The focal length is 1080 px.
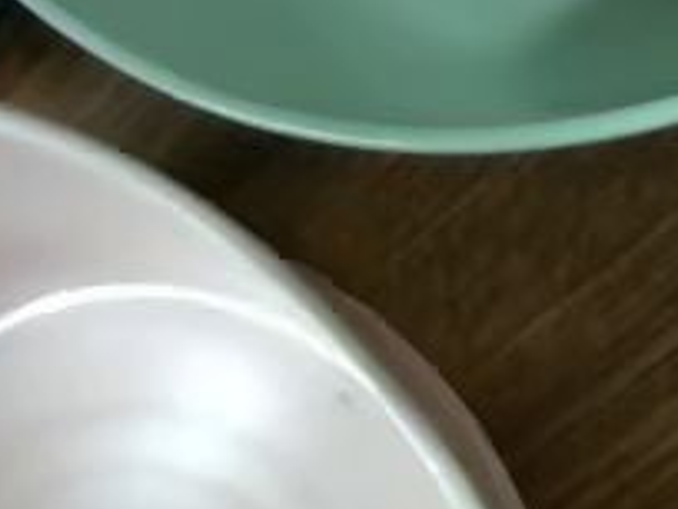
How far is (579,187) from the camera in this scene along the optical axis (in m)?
0.115

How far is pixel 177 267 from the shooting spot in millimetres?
129

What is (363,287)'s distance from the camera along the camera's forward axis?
0.127 meters

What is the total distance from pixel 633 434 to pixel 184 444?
0.055 m

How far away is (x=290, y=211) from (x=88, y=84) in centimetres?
3.2

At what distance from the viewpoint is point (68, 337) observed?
140 millimetres

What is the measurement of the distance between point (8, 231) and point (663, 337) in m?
0.073

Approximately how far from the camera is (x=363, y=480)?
126mm

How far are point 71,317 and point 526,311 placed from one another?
5.6cm

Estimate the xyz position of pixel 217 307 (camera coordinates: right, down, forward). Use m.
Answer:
(-0.013, 0.006, 0.131)

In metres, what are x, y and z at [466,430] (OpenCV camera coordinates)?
(0.014, 0.019, 0.119)

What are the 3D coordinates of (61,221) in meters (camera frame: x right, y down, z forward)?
(-0.029, -0.004, 0.126)

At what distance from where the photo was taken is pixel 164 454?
0.455ft

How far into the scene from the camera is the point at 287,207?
131mm

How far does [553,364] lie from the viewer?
0.117 m

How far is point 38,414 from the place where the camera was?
0.144 m
